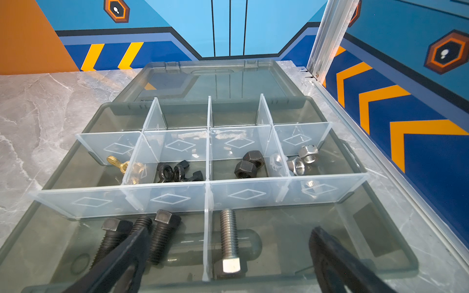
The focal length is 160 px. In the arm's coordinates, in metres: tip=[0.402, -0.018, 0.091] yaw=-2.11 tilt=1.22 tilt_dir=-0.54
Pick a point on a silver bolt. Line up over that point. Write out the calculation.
Silver bolt: at (228, 239)
Going straight down, the gripper lands at: (230, 258)
Gap right in the picture ~ -0.002 m
Gap up in the picture ~ 0.015 m
Picture right, in the arm's axes = (cos(yaw), sin(yaw)) = (cos(-2.11), sin(-2.11)) = (-0.513, -0.858)
Picture up, in the arm's axes = (-sin(yaw), cos(yaw)) = (0.858, -0.513)
Move = gap right * picture right + gap up * picture up = -0.002 * (-0.513, -0.858) + 0.015 * (0.858, -0.513) = (0.014, -0.006) m
Target = tip + move = (0.402, -0.018) + (0.014, -0.006) = (0.416, -0.024) m
Length of the move = sqrt(0.014**2 + (-0.006)**2) = 0.015 m
Lined up before moving (within 0.02 m)? 0.015 < 0.02, so yes
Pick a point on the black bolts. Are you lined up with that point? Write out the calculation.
Black bolts: at (162, 236)
Going straight down, the gripper lands at: (230, 258)
Gap right in the picture ~ -0.064 m
Gap up in the picture ~ 0.017 m
Picture right, in the arm's axes = (cos(yaw), sin(yaw)) = (cos(-2.11), sin(-2.11)) = (-0.513, -0.858)
Picture up, in the arm's axes = (-sin(yaw), cos(yaw)) = (0.858, -0.513)
Move = gap right * picture right + gap up * picture up = -0.064 * (-0.513, -0.858) + 0.017 * (0.858, -0.513) = (0.047, 0.046) m
Target = tip + move = (0.402, -0.018) + (0.047, 0.046) = (0.449, 0.028) m
Length of the move = sqrt(0.047**2 + 0.046**2) = 0.066 m
Lined up (within 0.02 m)? 0.066 >= 0.02, so no
